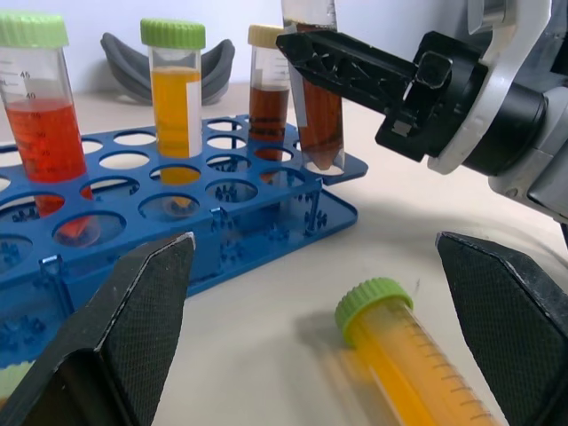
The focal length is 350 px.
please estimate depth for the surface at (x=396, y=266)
221 millimetres.
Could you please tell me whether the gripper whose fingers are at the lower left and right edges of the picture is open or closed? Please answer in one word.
Open
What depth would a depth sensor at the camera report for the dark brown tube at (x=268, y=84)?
249 millimetres.
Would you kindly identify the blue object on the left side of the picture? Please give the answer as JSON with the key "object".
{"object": "test tube rack"}
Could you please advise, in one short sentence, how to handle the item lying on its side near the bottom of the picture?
Grip it gently around its body and keep its cap on so that nothing spills.
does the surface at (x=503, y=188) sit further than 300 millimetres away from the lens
No.
